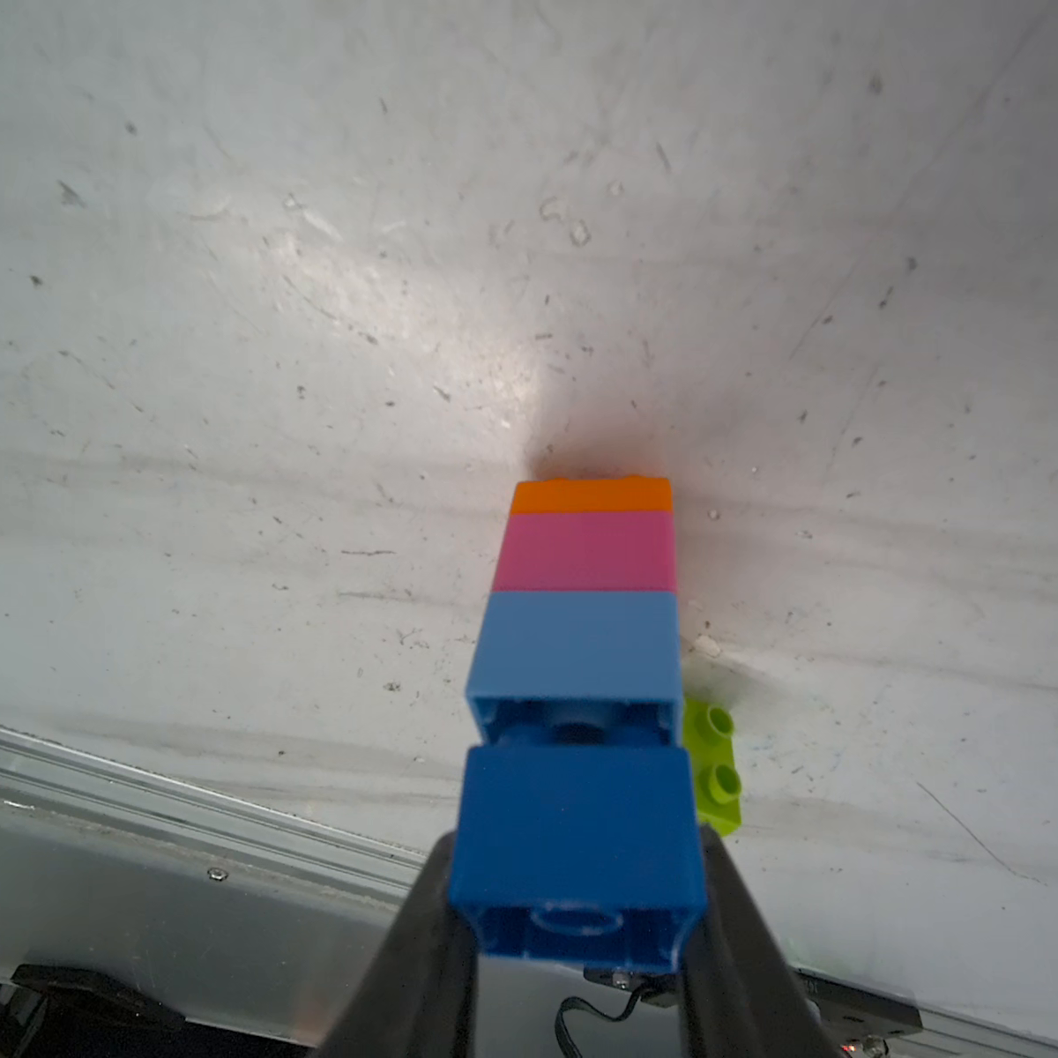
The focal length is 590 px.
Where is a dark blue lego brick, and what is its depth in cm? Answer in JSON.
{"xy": [576, 872], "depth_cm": 7.2}
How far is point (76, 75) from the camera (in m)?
0.086
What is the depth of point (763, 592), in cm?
14.2
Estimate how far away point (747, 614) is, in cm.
14.8
